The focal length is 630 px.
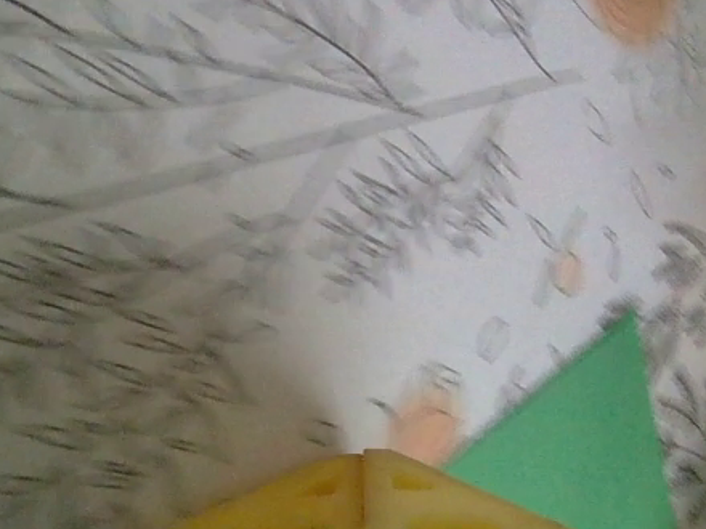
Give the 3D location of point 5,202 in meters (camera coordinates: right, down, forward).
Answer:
(-0.038, -0.007, 0.067)

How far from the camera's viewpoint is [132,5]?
75 millimetres

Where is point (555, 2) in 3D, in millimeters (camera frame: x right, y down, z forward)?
(41, -53, 125)

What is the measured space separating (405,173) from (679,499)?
0.125 m

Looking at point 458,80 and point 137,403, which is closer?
point 137,403

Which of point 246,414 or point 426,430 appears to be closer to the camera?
point 246,414

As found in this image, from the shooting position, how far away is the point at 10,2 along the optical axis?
67mm

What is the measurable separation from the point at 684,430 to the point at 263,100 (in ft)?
0.468

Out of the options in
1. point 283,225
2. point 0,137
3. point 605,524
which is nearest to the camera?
point 0,137

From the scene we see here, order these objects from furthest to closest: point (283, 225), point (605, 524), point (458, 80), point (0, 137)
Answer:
point (605, 524) > point (458, 80) > point (283, 225) > point (0, 137)

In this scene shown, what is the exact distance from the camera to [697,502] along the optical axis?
0.558 ft

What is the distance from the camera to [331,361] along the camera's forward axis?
0.094 meters

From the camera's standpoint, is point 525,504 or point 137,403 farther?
point 525,504

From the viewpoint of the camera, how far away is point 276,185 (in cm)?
8.7

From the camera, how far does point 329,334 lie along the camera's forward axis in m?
0.094

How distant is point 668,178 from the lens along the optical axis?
0.155m

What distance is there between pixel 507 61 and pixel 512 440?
0.072 meters

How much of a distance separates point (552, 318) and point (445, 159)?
0.142 ft

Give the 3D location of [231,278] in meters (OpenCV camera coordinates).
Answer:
(-0.016, 0.002, 0.084)

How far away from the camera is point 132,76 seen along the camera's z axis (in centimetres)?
7.5

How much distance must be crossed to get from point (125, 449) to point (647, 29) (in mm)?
145

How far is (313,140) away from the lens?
91 millimetres

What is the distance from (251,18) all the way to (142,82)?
18 millimetres
